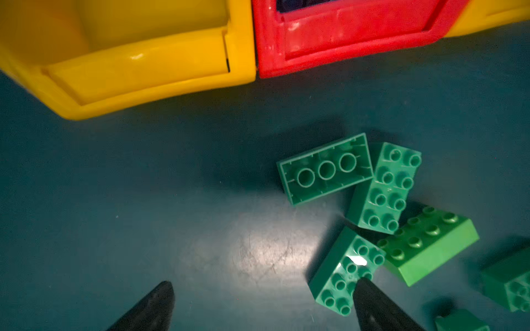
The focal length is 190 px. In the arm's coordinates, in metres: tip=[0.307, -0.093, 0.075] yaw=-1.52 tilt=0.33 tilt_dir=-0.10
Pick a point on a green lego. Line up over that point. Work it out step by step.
Green lego: pixel (354, 258)
Spot straight below the gripper: (256, 225)
Gap right in the image ≈ 0.080 m
Gap up in the image ≈ -0.022 m
Image right, in the arm's axes = (cos(yaw), sin(yaw)) = (cos(-1.52), sin(-1.52)) = (0.051, -0.999)
Image up, in the arm's axes = (-sin(yaw), cos(yaw)) = (0.999, 0.051)
Move = gap right × image right + gap up × image up = 0.080 × (0.051, -0.999) + (-0.022) × (0.999, 0.051) = (-0.018, -0.081) m
Goal = tip + move = (0.307, -0.093) + (-0.018, -0.081) = (0.289, -0.174) m
Distance to move = √((-0.018)² + (-0.081)²) = 0.083 m
Lined up before the move (within 0.02 m)? 0.083 ≥ 0.02, so no
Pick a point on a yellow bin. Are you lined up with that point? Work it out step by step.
Yellow bin: pixel (100, 56)
Spot straight below the gripper: (256, 225)
Gap right in the image ≈ -0.078 m
Gap up in the image ≈ 0.105 m
Image right, in the arm's axes = (cos(yaw), sin(yaw)) = (cos(-1.52), sin(-1.52)) = (0.051, -0.999)
Image up, in the arm's axes = (-sin(yaw), cos(yaw)) = (0.999, 0.051)
Move = gap right × image right + gap up × image up = -0.078 × (0.051, -0.999) + 0.105 × (0.999, 0.051) = (0.101, 0.083) m
Goal = tip + move = (0.307, -0.093) + (0.101, 0.083) = (0.408, -0.010) m
Distance to move = √(0.101² + 0.083²) = 0.131 m
Lined up (within 0.02 m)? 0.131 ≥ 0.02, so no
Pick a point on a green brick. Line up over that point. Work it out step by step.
Green brick: pixel (334, 167)
Spot straight below the gripper: (256, 225)
Gap right in the image ≈ 0.056 m
Gap up in the image ≈ 0.049 m
Image right, in the arm's axes = (cos(yaw), sin(yaw)) = (cos(-1.52), sin(-1.52)) = (0.051, -0.999)
Image up, in the arm's axes = (-sin(yaw), cos(yaw)) = (0.999, 0.051)
Move = gap right × image right + gap up × image up = 0.056 × (0.051, -0.999) + 0.049 × (0.999, 0.051) = (0.052, -0.053) m
Goal = tip + move = (0.307, -0.093) + (0.052, -0.053) = (0.359, -0.146) m
Distance to move = √(0.052² + (-0.053)²) = 0.074 m
Lined up before the move (within 0.02 m)? 0.074 ≥ 0.02, so no
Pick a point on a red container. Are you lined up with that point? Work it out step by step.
Red container: pixel (313, 36)
Spot straight below the gripper: (256, 225)
Gap right in the image ≈ 0.030 m
Gap up in the image ≈ 0.119 m
Image right, in the arm's axes = (cos(yaw), sin(yaw)) = (cos(-1.52), sin(-1.52)) = (0.051, -0.999)
Image up, in the arm's axes = (-sin(yaw), cos(yaw)) = (0.999, 0.051)
Move = gap right × image right + gap up × image up = 0.030 × (0.051, -0.999) + 0.119 × (0.999, 0.051) = (0.120, -0.024) m
Goal = tip + move = (0.307, -0.093) + (0.120, -0.024) = (0.427, -0.117) m
Distance to move = √(0.120² + (-0.024)²) = 0.122 m
Lined up (within 0.02 m)? 0.122 ≥ 0.02, so no
